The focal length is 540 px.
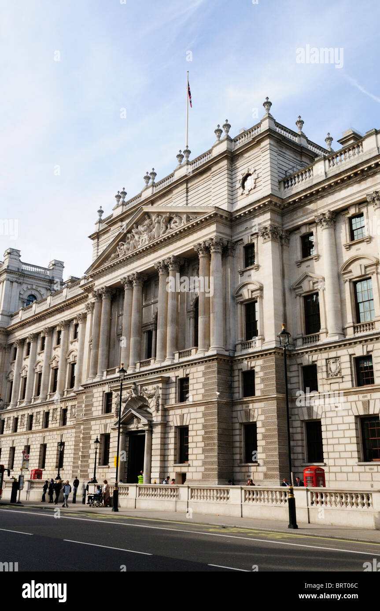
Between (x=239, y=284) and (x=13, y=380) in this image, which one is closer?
(x=239, y=284)

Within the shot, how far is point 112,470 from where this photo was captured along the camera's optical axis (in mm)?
42656

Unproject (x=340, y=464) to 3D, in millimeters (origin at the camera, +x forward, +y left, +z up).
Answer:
(30281, -8429, -8909)

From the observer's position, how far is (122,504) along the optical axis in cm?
3272

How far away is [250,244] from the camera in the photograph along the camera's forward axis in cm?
3888

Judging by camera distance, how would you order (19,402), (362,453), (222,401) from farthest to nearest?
(19,402)
(222,401)
(362,453)

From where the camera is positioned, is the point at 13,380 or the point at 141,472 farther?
the point at 13,380

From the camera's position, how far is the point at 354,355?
103ft

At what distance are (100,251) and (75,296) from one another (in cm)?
900

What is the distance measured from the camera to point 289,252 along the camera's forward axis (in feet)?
123

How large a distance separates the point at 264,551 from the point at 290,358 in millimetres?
21644

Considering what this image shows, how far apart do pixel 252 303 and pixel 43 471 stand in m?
35.8

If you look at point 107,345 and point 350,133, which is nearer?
point 350,133

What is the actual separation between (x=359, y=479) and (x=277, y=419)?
19.5 ft

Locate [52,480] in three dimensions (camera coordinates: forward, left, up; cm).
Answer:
(3969, 1011, -1287)

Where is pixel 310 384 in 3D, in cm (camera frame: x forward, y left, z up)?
(3362, -747, -494)

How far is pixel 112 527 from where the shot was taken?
20.2 m

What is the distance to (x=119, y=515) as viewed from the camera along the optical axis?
27297 mm

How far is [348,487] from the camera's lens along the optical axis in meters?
29.3

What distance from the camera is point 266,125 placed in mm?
38781

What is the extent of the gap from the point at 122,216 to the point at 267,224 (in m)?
18.2

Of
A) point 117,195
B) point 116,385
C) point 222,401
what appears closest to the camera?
point 222,401

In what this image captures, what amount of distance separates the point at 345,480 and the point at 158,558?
66.4ft
